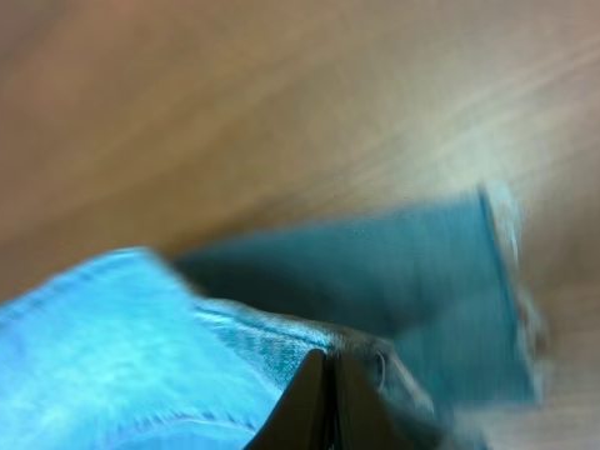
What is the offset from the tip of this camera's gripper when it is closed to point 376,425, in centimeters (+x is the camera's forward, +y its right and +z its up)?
(-3.5, 0.5, 0.4)

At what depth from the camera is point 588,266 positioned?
0.694 ft

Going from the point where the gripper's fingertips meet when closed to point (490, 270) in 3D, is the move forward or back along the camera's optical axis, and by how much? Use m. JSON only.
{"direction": "forward", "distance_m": 0.142}

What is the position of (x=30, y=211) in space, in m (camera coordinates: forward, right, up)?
(0.462, -0.293, 0.014)

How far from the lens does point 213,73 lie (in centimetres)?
33.0

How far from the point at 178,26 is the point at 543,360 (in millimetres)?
366

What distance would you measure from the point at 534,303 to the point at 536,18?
0.534ft

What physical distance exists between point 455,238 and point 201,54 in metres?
0.246

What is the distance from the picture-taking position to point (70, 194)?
0.427m

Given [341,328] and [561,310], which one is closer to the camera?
[561,310]

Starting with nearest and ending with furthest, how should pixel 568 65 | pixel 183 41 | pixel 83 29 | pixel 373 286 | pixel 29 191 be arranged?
pixel 568 65, pixel 373 286, pixel 183 41, pixel 83 29, pixel 29 191

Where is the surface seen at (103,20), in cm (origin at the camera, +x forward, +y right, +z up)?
(39.0, -18.3, 19.1)

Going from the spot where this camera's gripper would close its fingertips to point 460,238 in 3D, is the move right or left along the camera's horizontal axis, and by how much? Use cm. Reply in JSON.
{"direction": "right", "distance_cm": 9.3}

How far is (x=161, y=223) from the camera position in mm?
367

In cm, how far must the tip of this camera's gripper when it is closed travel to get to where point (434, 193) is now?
18.3

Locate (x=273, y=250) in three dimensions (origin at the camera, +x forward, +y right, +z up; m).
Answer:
(0.312, -0.020, -0.019)

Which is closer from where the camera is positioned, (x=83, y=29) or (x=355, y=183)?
(x=355, y=183)

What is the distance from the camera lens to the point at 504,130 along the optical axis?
0.229 meters

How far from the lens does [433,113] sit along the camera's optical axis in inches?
9.76

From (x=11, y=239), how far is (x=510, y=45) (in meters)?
0.531

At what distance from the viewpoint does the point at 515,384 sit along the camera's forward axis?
0.765 feet

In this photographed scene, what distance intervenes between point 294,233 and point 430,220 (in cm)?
10.0

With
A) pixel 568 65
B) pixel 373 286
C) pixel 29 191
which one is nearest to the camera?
pixel 568 65

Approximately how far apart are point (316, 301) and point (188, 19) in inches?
9.95

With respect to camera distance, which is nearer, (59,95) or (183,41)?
(183,41)

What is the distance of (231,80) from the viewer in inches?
12.66

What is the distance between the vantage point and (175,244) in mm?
360
